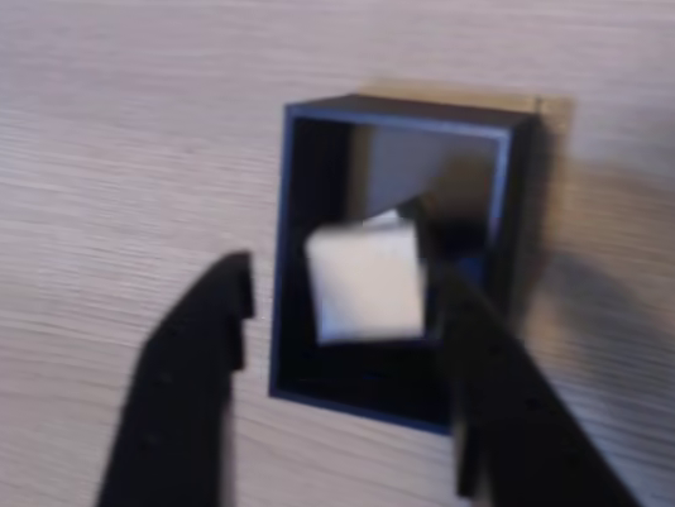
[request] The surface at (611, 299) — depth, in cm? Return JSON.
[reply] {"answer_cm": 15.1}
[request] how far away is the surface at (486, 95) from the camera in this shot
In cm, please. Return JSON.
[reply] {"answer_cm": 15.3}
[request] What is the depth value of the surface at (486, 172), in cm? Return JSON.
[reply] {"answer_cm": 15.5}
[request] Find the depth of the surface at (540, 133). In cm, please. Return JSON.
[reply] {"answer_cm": 14.9}
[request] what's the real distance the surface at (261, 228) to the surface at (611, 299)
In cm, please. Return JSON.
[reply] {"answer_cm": 13.5}
